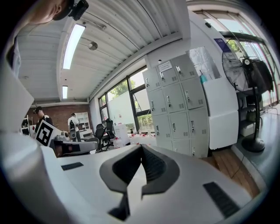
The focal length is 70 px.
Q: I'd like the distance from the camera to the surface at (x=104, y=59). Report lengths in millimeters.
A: 1611 mm
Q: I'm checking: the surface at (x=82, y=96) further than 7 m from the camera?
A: no
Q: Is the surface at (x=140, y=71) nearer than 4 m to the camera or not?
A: yes
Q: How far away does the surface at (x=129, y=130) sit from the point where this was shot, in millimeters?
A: 2572 mm
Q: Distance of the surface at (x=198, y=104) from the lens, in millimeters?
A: 775 mm
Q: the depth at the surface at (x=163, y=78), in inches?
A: 40.4 in
